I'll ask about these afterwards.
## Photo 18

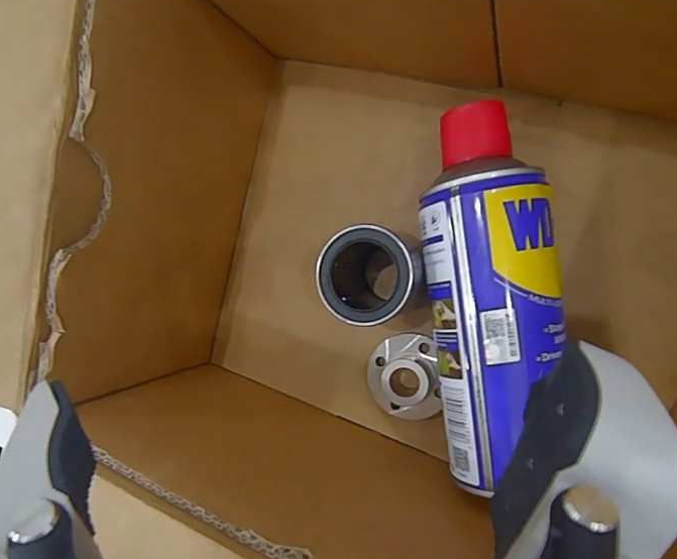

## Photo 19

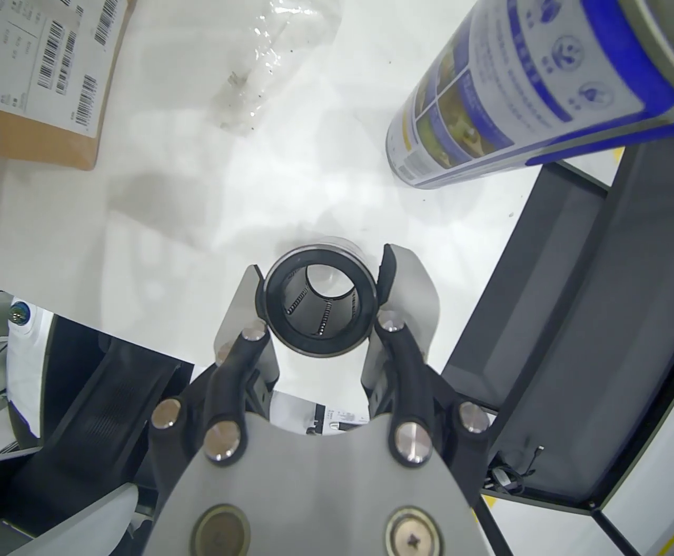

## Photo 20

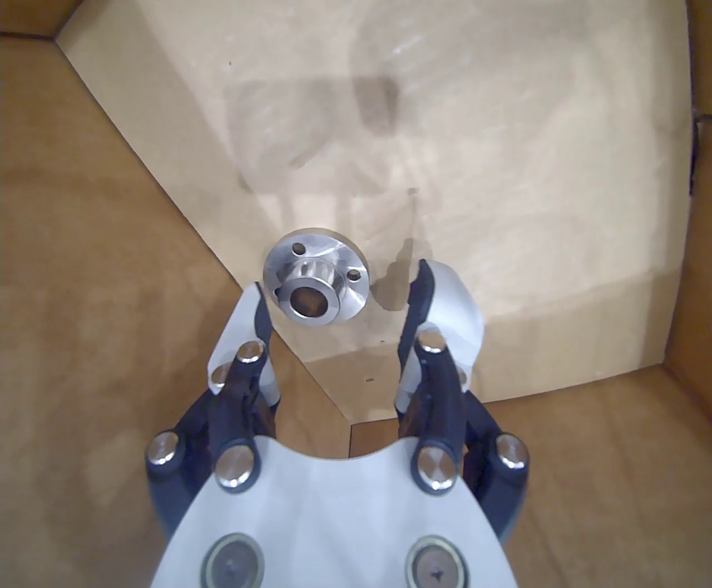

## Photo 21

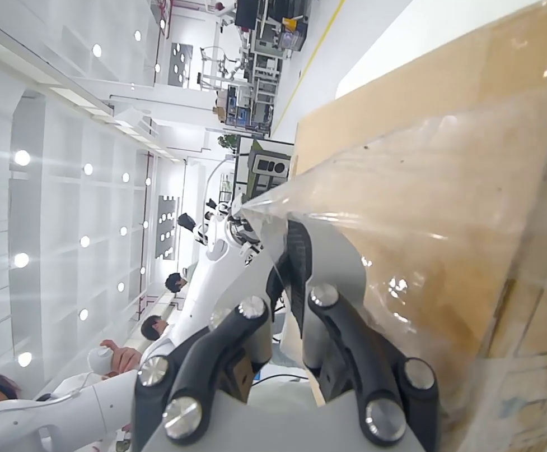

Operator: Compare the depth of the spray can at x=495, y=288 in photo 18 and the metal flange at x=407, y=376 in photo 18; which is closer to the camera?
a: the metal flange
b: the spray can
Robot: b
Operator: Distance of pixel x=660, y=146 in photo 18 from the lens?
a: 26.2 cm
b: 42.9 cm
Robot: a
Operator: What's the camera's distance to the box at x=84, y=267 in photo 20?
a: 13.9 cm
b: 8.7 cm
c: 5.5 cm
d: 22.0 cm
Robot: b
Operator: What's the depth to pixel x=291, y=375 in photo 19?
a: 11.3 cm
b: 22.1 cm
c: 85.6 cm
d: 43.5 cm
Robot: b
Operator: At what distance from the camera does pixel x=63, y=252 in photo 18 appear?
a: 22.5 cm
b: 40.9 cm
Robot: a
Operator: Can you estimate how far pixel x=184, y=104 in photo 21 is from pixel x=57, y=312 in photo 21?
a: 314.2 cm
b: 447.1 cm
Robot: b
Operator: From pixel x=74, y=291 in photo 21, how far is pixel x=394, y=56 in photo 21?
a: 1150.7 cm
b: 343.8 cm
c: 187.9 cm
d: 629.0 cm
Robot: d
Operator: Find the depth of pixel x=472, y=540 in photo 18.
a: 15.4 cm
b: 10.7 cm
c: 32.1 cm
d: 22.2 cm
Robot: d
